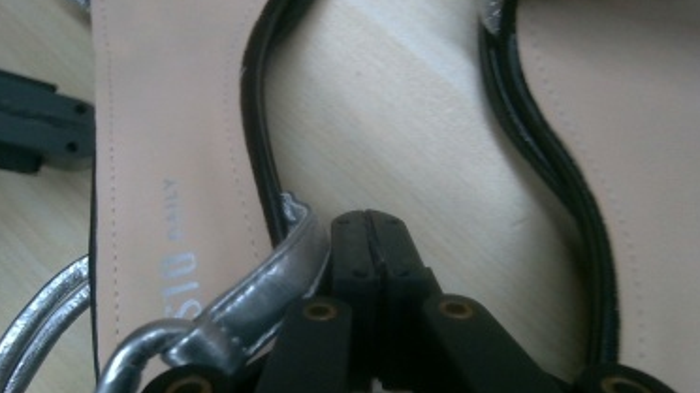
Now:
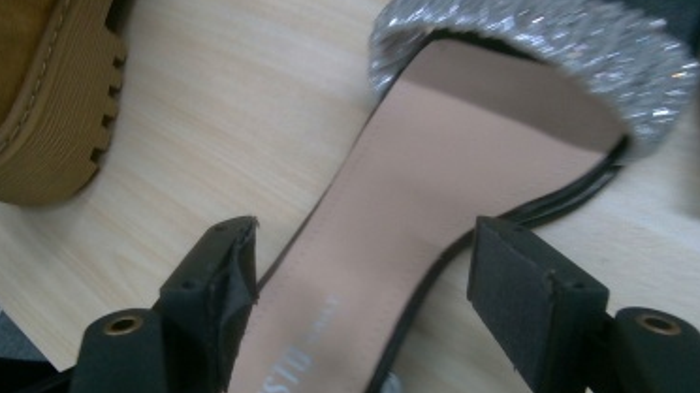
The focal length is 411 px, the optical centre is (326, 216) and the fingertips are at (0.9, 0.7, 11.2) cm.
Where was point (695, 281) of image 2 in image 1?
[431, 106]
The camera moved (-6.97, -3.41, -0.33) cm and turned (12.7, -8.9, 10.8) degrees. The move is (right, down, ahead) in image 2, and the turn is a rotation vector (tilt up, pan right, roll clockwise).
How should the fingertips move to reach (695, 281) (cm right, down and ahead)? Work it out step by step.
Same point in image 1: (431, 106)
Lens distortion: small
With the camera's turn undone = (431, 106) rotated by (-12.7, 8.9, -10.8) degrees = (482, 173)
Disparity in x = 482 - 695 = -213 px
Pixels from centre = 482 - 326 = 156 px
Depth = (focal length * move right - pixels from centre * move ahead) / disparity = (411 * (-6.97) - 156 * (-0.33)) / (-213) = (-2864.67 - (-51.48)) / (-213) = -2813.19 / (-213) = 13.2 cm
Right of the camera = (x - centre x) * depth / focal length = (695 - 326) * 13.2 / 411 = 11.9 cm
Down from the camera = (y - centre y) * depth / focal length = (281 - 216) * 13.2 / 411 = 2.1 cm
From the fingertips = (right, down, depth) - fingertips = (11.9, 2.1, 13.2) - (0.9, 0.7, 11.2) = (11.0, 1.4, 2.0) cm
Between the fingers? no
